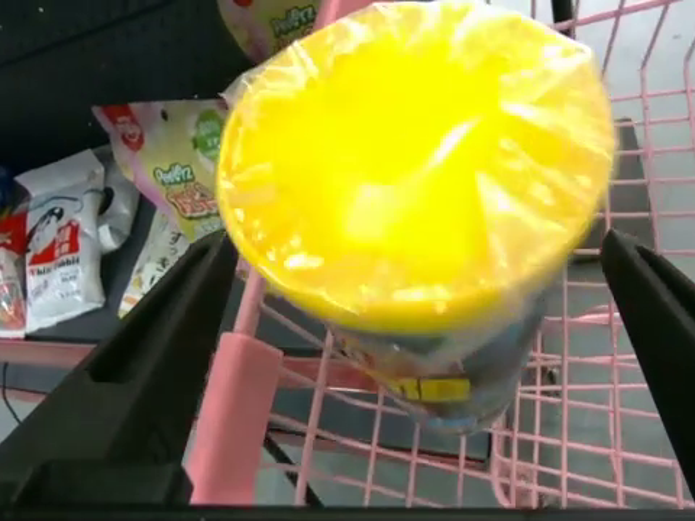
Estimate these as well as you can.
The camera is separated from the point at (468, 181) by 3 inches.
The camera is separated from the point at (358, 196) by 3 inches.
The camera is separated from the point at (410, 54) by 3 inches.
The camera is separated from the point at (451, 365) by 4 inches.
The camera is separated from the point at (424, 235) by 3 inches.
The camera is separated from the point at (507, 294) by 3 inches.
